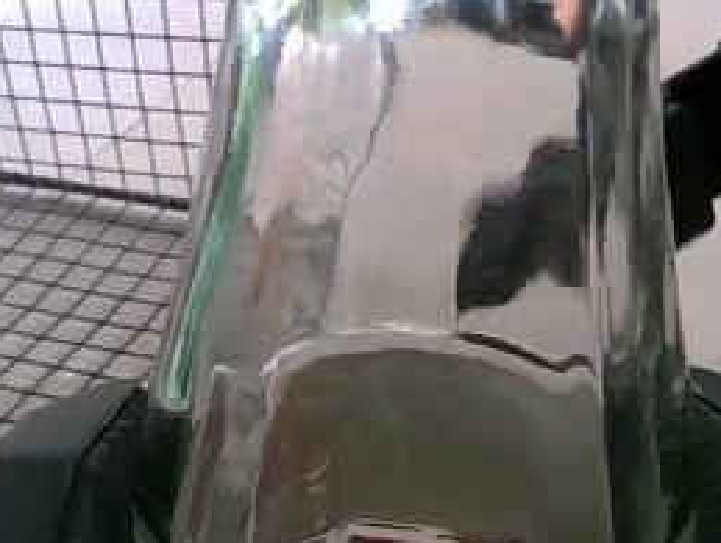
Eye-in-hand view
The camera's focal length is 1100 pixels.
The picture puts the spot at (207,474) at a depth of eighty-five millimetres.
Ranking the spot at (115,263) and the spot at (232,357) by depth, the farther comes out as the spot at (115,263).
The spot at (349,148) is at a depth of eighty-three millimetres.
